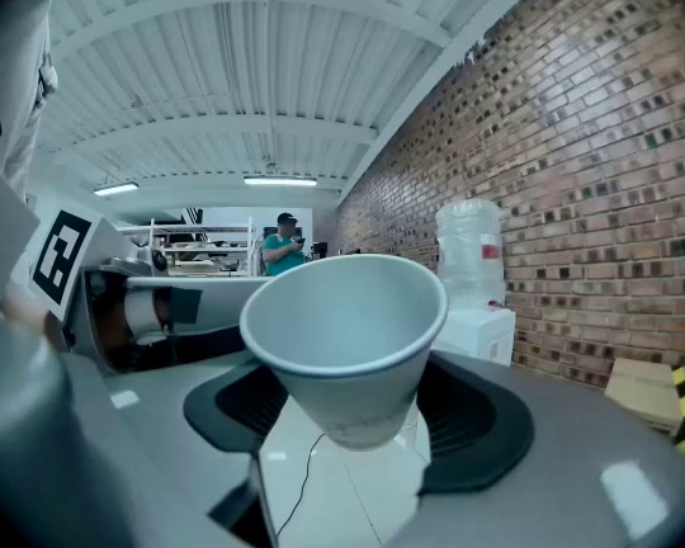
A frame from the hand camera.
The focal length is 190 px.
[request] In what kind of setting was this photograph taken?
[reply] An indoor workshop or warehouse-like space
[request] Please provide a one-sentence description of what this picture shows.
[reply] A wide-angle view from a gripper shows a pale, open-topped cup between two dark finger pads, with a person in a green top and a dark cap standing in the background beside some shelving.
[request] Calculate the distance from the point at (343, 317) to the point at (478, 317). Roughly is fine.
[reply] Straight line: 70 centimetres.
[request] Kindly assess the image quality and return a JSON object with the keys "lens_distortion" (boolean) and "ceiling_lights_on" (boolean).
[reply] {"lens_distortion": true, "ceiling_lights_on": true}
